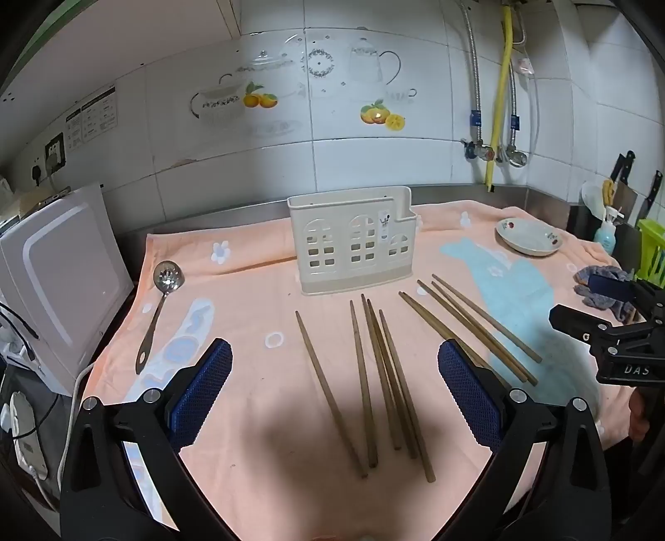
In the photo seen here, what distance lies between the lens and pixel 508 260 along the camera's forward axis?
45.2 cm

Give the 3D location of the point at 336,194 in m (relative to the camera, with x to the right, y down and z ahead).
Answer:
(0.003, -0.118, 0.394)

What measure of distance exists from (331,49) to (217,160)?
315 millimetres

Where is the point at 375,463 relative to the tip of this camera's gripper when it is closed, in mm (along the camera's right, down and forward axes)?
(35, 132, 41)

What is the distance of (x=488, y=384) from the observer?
69 mm

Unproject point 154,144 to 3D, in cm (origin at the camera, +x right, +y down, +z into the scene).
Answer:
(-35.8, -24.9, 37.1)

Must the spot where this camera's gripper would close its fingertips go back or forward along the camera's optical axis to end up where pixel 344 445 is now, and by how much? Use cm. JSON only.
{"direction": "forward", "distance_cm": 6.1}

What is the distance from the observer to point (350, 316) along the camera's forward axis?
1.152 feet

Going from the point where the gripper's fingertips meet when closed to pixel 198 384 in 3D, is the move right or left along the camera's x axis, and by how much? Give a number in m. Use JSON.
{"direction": "left", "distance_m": 0.048}

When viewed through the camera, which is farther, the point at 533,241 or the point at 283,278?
the point at 533,241

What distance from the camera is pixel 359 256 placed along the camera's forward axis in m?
0.381

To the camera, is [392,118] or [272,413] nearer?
[272,413]

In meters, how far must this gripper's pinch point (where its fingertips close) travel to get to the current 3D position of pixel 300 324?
0.218

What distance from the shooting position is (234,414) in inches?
8.65

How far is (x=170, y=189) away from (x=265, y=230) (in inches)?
8.86

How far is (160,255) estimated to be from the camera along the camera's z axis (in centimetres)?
43.2

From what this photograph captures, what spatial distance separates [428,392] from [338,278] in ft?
0.713

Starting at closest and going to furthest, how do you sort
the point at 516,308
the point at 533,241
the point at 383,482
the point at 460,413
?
the point at 383,482 → the point at 460,413 → the point at 516,308 → the point at 533,241

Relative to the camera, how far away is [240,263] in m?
0.476

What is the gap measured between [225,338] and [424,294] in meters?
0.301

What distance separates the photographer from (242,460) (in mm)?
175

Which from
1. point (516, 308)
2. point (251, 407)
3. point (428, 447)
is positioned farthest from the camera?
point (516, 308)

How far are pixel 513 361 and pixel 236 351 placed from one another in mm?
350

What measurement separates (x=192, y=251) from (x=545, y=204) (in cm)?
92.0

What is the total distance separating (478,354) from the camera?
0.266m

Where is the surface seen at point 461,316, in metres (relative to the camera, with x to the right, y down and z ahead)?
(0.179, 0.067, 0.325)

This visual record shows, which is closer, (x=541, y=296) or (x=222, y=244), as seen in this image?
(x=541, y=296)
